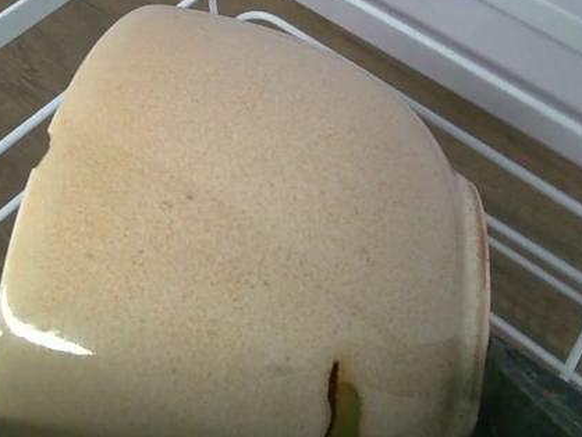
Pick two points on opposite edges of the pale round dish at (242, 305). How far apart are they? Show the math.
True size ≈ 6.7 cm
Edges: (9, 254), (486, 254)
Size in the image = 486 − 9 = 477 px
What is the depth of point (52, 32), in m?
0.32
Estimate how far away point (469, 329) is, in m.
0.08
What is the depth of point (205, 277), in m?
0.07
